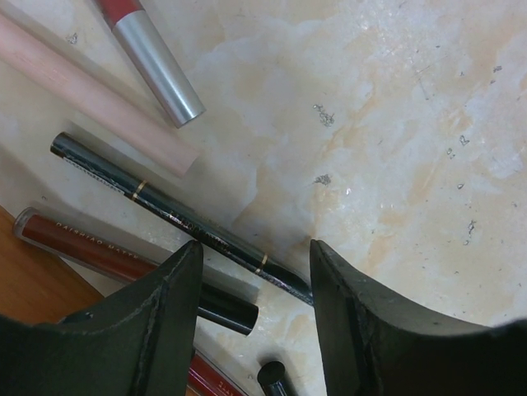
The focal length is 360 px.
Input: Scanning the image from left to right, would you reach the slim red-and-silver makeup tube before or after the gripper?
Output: Before
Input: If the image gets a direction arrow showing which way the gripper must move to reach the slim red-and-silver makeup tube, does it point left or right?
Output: Left
